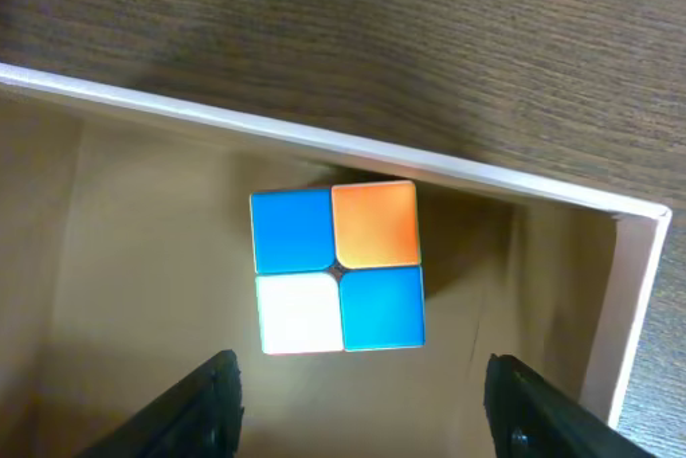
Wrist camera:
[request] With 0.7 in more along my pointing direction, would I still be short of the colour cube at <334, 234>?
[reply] yes
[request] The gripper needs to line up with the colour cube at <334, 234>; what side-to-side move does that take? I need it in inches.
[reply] About 0.4 in to the left.
